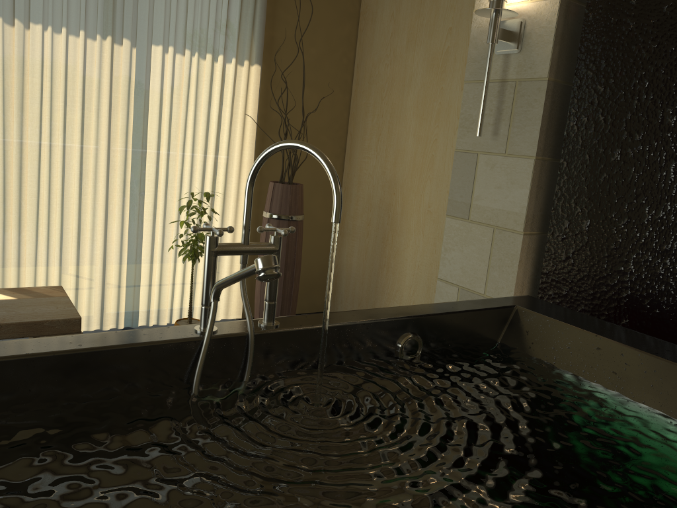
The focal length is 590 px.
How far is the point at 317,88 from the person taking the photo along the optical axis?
3.85 meters

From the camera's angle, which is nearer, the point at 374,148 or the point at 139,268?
the point at 139,268

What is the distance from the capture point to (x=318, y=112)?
3893mm

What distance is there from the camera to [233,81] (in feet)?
11.5

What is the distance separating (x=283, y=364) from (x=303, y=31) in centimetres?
280

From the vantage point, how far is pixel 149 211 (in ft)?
11.1

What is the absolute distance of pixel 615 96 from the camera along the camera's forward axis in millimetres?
2092

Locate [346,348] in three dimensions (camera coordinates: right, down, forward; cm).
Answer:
(2, 28, 156)

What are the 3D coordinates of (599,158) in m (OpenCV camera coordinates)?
(0.96, -0.32, 2.14)

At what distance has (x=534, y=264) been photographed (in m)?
2.49

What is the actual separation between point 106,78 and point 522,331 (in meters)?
2.50

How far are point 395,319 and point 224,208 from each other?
7.24 feet

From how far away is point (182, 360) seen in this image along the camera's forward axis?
1.31 m

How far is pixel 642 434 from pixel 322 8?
3.21 metres

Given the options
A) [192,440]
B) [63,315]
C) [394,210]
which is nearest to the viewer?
[192,440]

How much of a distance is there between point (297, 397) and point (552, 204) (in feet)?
5.27

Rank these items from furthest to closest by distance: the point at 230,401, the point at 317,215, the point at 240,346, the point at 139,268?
the point at 317,215
the point at 139,268
the point at 240,346
the point at 230,401

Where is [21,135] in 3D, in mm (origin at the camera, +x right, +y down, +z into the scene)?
(-1594, -549, 2948)

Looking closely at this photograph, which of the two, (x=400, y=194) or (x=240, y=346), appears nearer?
(x=240, y=346)

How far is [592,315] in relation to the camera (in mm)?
2173

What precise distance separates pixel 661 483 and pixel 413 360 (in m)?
0.68

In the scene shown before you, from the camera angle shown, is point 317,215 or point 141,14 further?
point 317,215

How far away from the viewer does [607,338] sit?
1.65 meters
